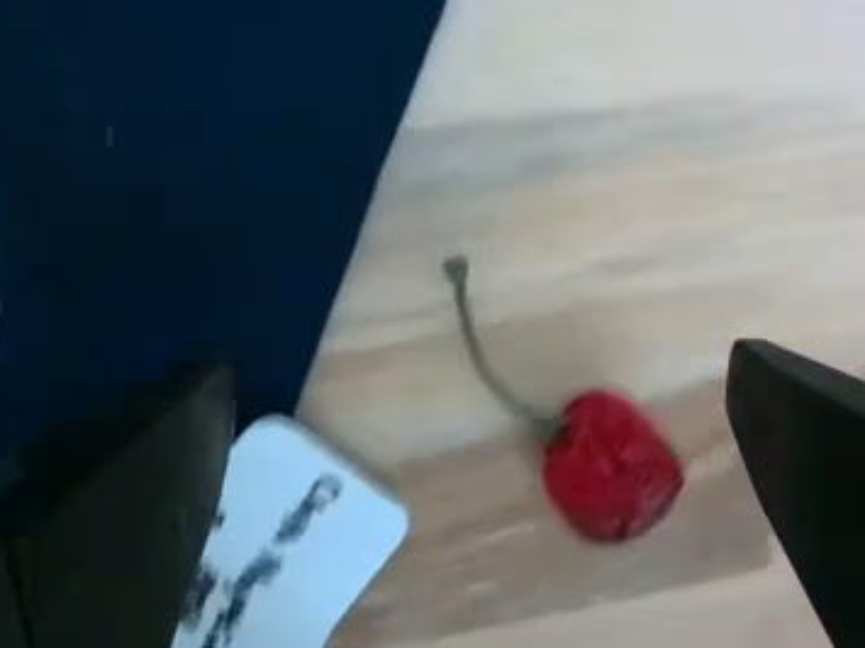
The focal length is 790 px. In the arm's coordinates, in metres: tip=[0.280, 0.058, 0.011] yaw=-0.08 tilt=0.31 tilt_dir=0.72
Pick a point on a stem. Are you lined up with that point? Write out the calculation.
Stem: pixel (478, 359)
Going straight down, the gripper lands at: (438, 341)
Gap right in the image ≈ 0.007 m
Gap up in the image ≈ -0.003 m
Image right, in the arm's axes = (cos(yaw), sin(yaw)) = (cos(-0.08), sin(-0.08)) = (0.997, -0.080)
Image up, in the arm's axes = (-sin(yaw), cos(yaw)) = (0.080, 0.997)
Move = gap right · image right + gap up · image up = 0.007 · (0.997, -0.080) + (-0.003) · (0.080, 0.997) = (0.007, -0.004) m
Target = tip + move = (0.280, 0.058) + (0.007, -0.004) = (0.287, 0.054) m
Distance to move = √(0.007² + (-0.004)²) = 0.008 m
Lined up (within 0.02 m)? 0.008 < 0.02, so yes
